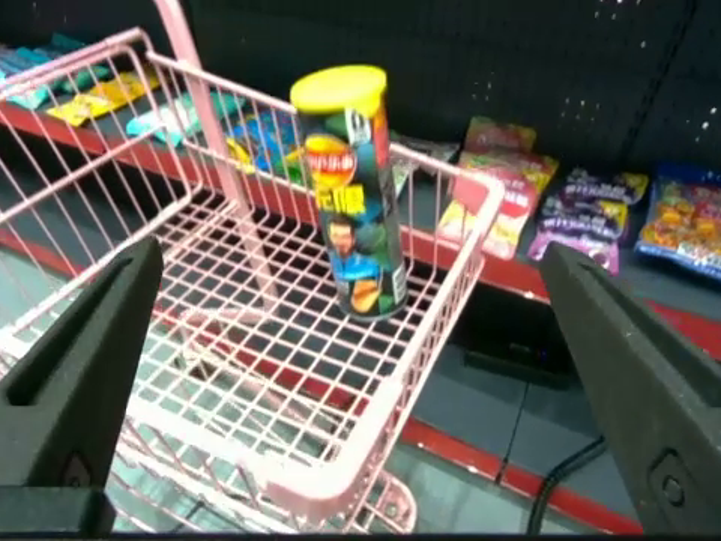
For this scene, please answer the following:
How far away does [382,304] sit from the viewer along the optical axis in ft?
1.46

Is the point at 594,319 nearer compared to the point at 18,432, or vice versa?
the point at 18,432

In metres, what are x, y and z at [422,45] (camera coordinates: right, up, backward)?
(0.103, 0.375, -0.829)

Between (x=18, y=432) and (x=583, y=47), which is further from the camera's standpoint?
(x=583, y=47)

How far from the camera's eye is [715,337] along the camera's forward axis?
606 millimetres

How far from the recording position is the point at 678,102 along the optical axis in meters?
0.74

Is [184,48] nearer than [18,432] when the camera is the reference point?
No

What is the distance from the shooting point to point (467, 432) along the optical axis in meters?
0.92

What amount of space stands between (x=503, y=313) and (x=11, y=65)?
4.046 ft

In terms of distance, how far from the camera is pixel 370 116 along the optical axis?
0.34 meters

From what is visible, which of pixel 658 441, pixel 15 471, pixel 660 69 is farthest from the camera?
pixel 660 69

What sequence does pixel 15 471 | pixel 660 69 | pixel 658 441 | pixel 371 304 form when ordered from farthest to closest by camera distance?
pixel 660 69 > pixel 371 304 > pixel 658 441 > pixel 15 471

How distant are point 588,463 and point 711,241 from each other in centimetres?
44.5

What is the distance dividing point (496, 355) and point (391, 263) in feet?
2.10

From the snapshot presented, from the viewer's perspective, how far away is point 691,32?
0.69m

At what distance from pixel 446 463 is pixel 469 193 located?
711 mm

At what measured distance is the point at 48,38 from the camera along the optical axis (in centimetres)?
118.3

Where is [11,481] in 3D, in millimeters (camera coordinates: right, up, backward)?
(-48, -29, -62)

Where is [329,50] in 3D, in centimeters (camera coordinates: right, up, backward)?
(-5.8, 40.4, -89.8)

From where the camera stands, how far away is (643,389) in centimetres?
9.0

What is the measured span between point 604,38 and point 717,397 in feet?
2.58

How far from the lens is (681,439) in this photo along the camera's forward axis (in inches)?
3.17

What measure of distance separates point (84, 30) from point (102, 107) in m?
0.36
